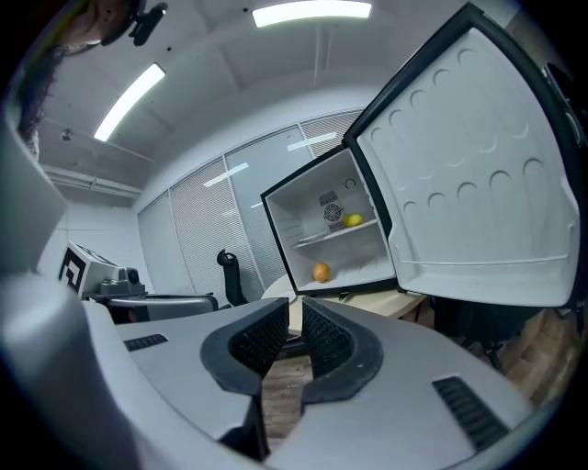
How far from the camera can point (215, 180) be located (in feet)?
5.42

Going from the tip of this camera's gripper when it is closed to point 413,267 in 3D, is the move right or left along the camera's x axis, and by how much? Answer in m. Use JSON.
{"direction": "right", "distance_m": 0.274}

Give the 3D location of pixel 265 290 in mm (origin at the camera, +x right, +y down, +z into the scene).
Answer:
(-361, 691, 1586)

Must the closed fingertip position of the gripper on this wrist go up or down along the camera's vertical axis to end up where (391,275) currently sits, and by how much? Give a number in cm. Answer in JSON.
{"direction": "down", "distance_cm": 7.3}

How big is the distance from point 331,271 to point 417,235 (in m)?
0.40

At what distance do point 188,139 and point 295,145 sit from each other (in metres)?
1.81

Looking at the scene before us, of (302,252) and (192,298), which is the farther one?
(302,252)

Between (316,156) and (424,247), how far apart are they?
5.261ft

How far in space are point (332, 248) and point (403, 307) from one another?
0.41m

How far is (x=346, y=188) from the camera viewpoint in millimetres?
564

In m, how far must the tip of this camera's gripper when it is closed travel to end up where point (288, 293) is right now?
0.59

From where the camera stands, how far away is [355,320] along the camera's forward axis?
0.07 metres

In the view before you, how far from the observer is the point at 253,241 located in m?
1.60

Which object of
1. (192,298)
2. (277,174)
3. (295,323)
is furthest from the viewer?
(277,174)

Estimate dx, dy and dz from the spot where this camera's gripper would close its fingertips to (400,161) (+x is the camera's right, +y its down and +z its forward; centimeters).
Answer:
(21.8, -19.8, 11.5)

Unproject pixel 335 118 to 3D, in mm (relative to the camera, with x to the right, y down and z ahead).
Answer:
(537, -1512, 1490)

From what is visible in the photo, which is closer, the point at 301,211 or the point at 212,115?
the point at 301,211

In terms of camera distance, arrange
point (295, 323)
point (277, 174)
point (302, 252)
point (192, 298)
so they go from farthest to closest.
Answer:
point (277, 174) → point (302, 252) → point (295, 323) → point (192, 298)

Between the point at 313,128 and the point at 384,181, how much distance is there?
5.761ft

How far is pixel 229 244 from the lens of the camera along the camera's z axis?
1.63 m

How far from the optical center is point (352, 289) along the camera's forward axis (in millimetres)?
427

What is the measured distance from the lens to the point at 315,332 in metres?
0.09

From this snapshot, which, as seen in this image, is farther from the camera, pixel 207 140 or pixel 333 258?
pixel 207 140

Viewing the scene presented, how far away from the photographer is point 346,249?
61.0 centimetres

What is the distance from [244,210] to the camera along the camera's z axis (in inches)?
63.56

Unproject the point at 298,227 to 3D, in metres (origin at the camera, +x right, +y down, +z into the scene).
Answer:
(0.015, -0.030, 0.669)

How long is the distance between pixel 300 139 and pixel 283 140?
0.22 m
